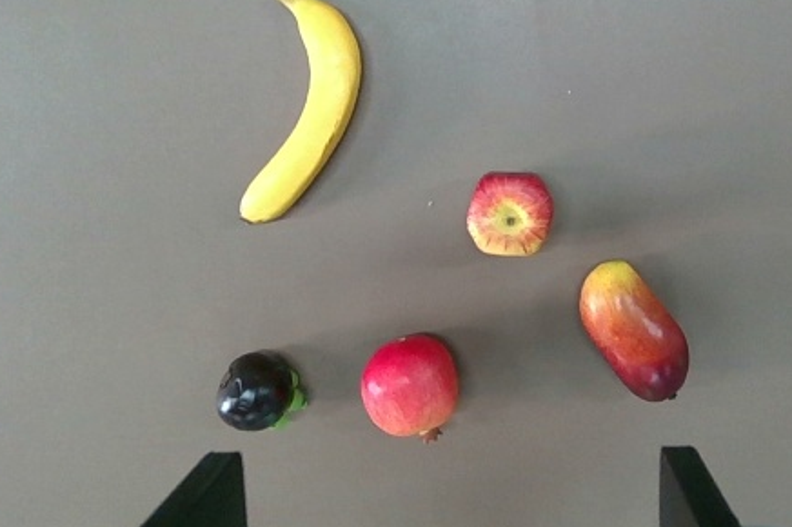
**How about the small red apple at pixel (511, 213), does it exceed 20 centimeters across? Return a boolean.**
false

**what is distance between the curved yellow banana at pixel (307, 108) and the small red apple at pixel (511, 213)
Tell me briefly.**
Somewhere around 17.5 centimeters.

